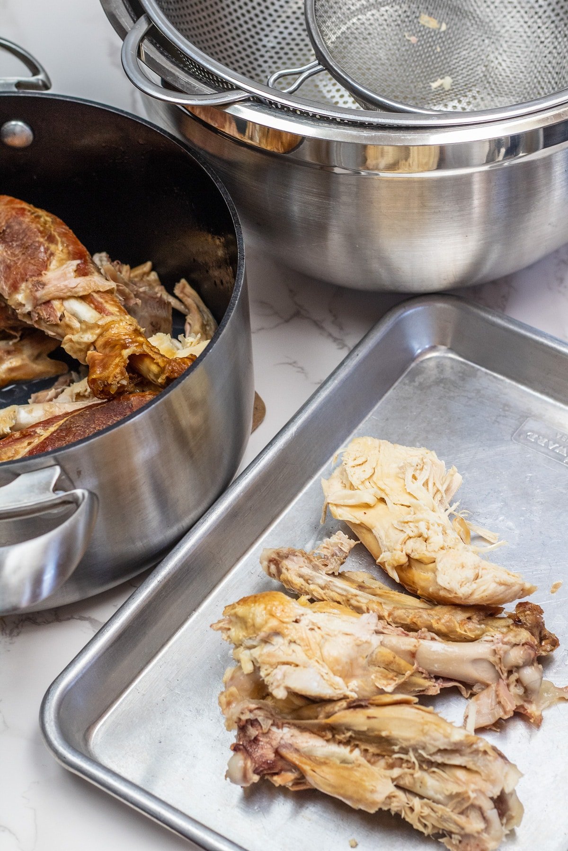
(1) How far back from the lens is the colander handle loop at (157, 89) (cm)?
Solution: 91.5cm.
